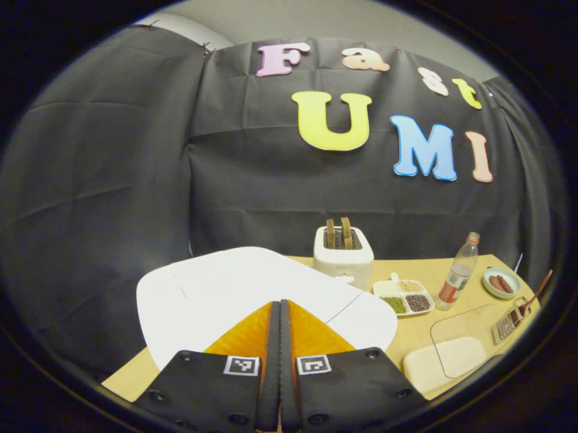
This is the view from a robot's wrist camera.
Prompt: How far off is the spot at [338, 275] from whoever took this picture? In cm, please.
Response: 39.5 centimetres

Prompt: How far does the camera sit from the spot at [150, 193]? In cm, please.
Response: 68.0 centimetres

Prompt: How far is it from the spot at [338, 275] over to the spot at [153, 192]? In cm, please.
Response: 81.6 centimetres

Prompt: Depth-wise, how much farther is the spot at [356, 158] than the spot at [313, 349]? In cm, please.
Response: 65.3 centimetres

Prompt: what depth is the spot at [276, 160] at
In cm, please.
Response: 78.8 centimetres

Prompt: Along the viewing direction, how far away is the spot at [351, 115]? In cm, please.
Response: 68.8 centimetres

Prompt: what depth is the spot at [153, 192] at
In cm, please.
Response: 69.3 centimetres

